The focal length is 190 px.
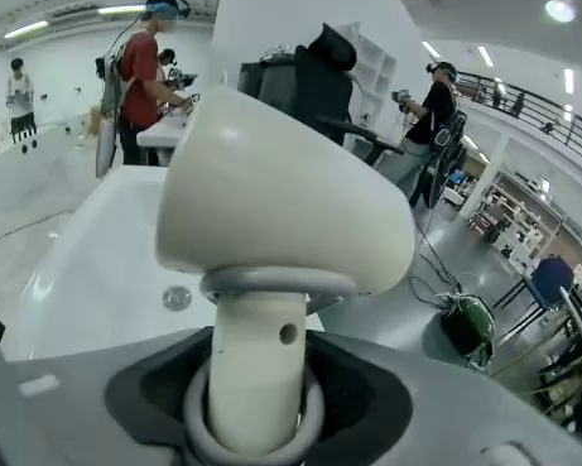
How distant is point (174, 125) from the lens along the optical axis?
92.1 centimetres

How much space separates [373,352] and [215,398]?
75 millimetres

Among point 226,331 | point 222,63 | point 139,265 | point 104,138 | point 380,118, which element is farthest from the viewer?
point 380,118

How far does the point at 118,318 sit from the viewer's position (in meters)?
0.22

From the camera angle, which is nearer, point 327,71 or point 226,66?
point 327,71

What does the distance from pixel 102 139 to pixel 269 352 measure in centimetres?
138.2

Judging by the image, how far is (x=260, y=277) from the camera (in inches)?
2.76

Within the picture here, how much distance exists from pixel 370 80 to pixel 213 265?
290.6 centimetres

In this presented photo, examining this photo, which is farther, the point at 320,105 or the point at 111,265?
the point at 320,105

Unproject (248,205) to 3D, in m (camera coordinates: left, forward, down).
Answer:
(0.014, 0.063, -0.010)

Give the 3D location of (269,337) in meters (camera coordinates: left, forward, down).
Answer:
(0.008, 0.073, 0.044)

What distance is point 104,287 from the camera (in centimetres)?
22.1

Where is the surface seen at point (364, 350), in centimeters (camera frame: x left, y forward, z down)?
(-3.5, 7.8, 5.2)

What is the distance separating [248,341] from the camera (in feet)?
0.23

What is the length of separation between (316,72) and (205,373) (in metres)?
1.21

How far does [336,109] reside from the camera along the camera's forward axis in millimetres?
1009

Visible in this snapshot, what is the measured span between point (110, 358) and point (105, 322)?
28.3 centimetres

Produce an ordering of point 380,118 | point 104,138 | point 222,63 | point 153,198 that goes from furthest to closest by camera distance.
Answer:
point 380,118
point 222,63
point 104,138
point 153,198

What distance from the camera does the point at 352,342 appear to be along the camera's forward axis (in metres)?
0.09

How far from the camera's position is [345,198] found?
0.08m

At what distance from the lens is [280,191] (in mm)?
67

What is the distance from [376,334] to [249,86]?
6.041 ft
